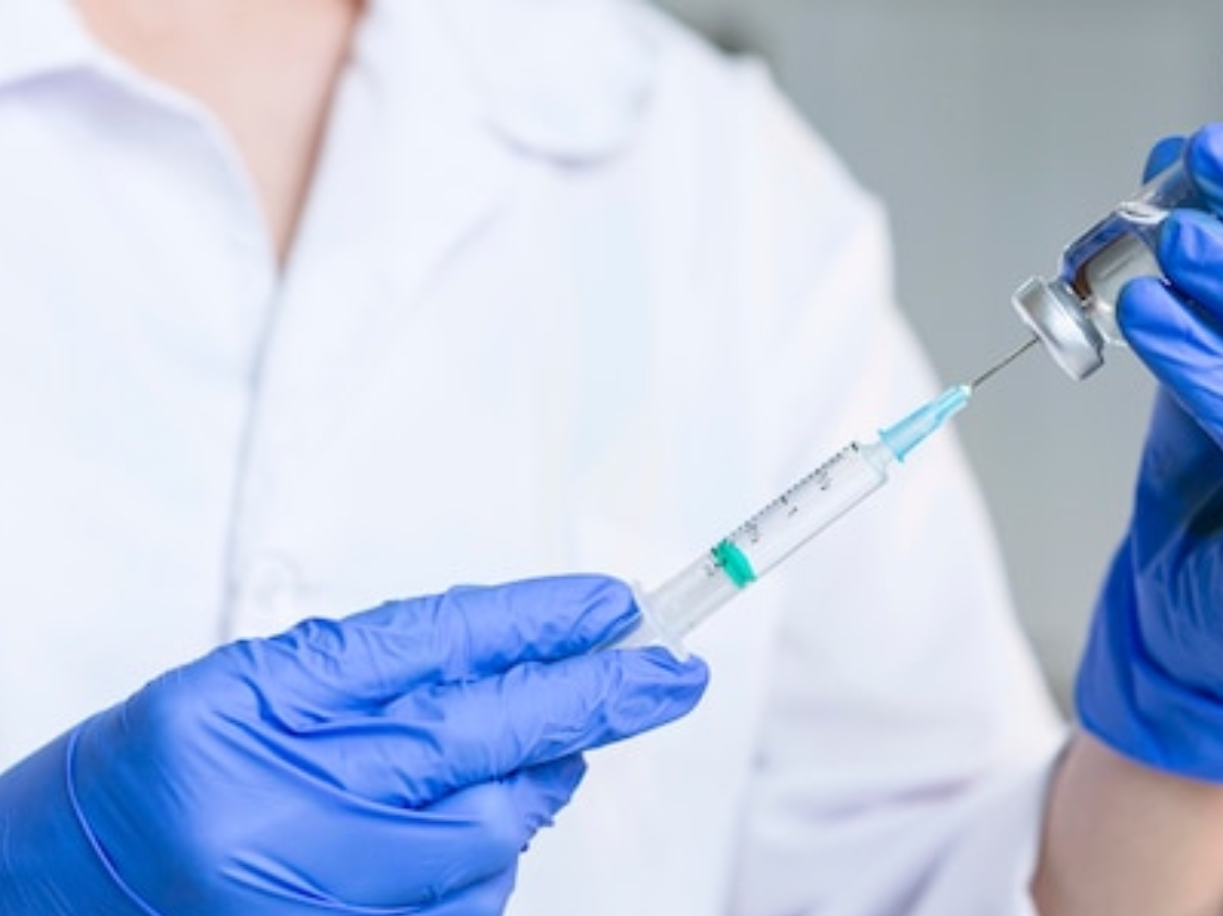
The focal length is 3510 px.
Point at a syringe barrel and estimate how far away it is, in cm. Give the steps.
Location: (758, 543)
Opposite edges: (617, 644), (884, 448)
Span in pixels = √((884 − 617)² + (644 − 448)²) = 331 px
Real span ≈ 8.1 cm
Distance from the camera = focal length × real span / span in pixels = 3510 × 8.1 / 331 = 85.9 cm
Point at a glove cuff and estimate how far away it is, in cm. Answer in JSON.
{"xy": [1184, 709], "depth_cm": 92.7}
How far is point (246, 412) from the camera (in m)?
0.968
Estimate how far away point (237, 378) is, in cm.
97.2
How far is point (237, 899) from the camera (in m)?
0.788
